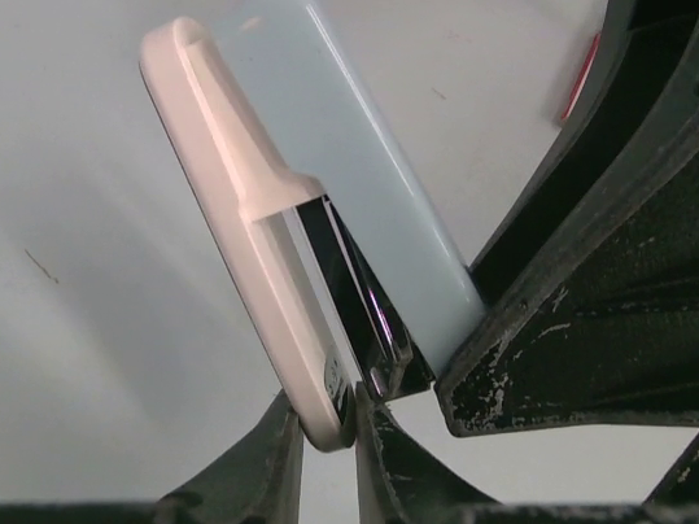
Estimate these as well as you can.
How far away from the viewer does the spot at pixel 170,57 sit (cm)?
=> It's about 9 cm away.
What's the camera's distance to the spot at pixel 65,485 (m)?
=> 0.25 m, roughly.
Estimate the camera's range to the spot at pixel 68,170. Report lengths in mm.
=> About 248 mm from the camera.
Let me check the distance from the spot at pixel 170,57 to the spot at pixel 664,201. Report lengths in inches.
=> It's about 3 in.
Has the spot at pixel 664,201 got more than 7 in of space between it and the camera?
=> Nope
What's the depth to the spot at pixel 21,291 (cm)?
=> Somewhere near 25 cm.
